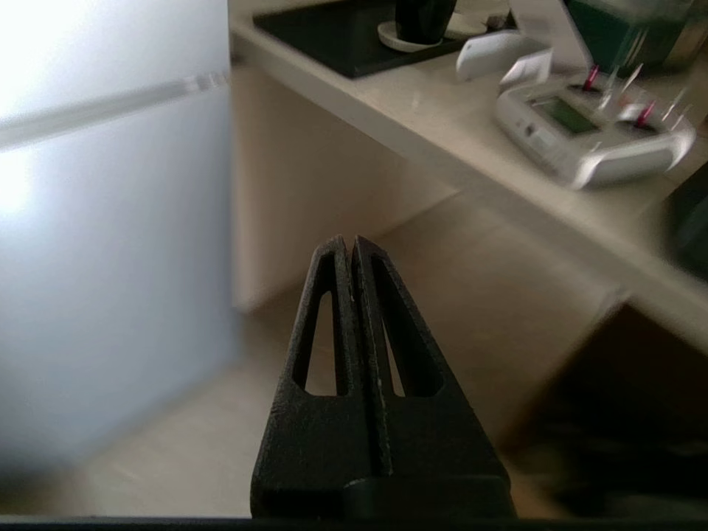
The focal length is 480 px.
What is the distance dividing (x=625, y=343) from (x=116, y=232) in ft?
3.61

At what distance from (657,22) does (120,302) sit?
0.97m

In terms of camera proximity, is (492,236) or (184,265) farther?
(492,236)

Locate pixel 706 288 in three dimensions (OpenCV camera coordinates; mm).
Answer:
(315, 21, 457)

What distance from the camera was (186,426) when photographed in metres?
1.12

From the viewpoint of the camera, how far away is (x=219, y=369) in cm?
120.8

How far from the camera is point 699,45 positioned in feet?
2.62

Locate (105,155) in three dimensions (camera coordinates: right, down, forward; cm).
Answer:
(-36.2, -16.0, 66.1)

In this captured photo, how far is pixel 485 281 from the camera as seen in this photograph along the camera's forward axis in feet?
5.30

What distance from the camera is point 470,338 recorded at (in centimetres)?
143.3

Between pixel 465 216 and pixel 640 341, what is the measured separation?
0.85 metres

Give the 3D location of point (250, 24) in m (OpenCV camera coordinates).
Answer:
(-0.170, -0.392, 0.760)

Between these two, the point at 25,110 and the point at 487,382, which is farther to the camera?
the point at 487,382

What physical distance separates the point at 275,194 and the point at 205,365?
1.488ft

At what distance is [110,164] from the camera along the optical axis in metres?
0.67

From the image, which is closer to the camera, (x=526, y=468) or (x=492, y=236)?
(x=526, y=468)

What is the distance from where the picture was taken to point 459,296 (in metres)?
1.55

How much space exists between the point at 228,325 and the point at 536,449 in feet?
2.64

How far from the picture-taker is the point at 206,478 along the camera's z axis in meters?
1.04

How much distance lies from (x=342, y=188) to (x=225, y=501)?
2.625 feet

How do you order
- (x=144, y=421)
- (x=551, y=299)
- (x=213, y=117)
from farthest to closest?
(x=551, y=299)
(x=144, y=421)
(x=213, y=117)

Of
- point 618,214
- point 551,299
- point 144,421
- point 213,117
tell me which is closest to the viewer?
point 618,214

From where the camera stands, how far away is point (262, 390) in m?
1.21
